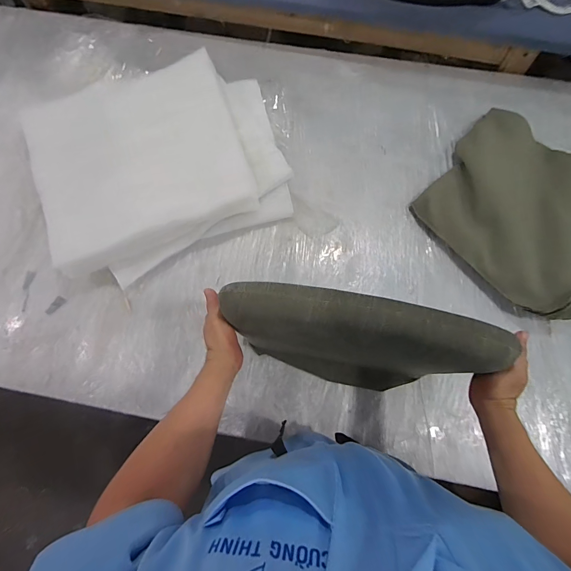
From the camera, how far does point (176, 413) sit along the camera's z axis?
18.32 inches

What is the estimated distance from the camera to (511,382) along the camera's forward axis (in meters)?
0.514

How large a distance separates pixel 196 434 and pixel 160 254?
541 millimetres

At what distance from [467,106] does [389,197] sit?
1.389ft

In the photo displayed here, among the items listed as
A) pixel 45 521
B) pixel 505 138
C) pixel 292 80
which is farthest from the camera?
pixel 45 521

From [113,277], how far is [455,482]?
0.917 meters

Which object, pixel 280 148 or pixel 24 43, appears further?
pixel 24 43

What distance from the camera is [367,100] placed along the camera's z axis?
41.57 inches

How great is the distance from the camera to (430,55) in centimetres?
112.5

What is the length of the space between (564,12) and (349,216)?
86.9cm

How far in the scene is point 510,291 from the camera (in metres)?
0.834

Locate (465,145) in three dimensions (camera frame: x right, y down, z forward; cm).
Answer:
(48.9, -38.1, 95.4)

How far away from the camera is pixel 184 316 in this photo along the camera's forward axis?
0.879m

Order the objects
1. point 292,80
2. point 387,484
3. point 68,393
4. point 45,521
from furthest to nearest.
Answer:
point 45,521 → point 292,80 → point 68,393 → point 387,484

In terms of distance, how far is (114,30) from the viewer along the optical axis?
1175 millimetres

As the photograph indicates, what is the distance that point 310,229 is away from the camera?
3.094ft

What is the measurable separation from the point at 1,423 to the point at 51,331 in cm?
81.9

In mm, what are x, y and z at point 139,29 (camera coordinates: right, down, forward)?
(-490, -859, 1181)

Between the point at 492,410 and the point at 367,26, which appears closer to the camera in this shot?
the point at 492,410

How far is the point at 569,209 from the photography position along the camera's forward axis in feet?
2.973

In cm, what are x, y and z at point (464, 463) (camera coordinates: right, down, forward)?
(39.1, 38.9, 76.6)

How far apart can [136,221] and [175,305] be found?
9.05 inches

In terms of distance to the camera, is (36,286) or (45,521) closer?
(36,286)
